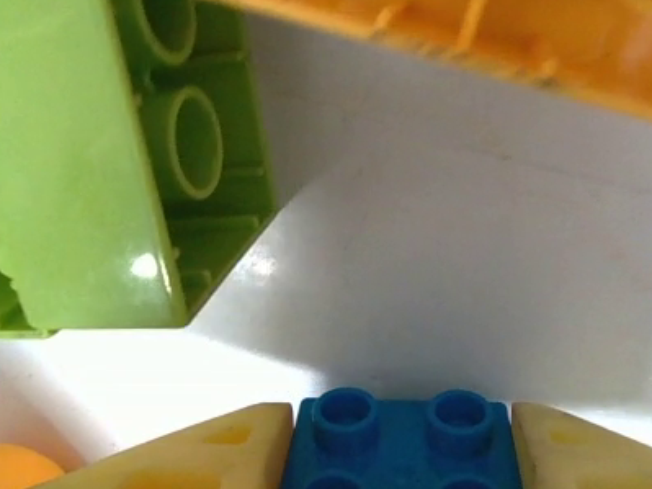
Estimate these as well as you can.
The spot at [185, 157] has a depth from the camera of 77 millimetres.
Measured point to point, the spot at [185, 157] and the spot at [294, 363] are 44 millimetres apart.
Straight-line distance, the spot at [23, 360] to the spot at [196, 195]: 67 millimetres.
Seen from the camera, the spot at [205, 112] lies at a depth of 77 millimetres.
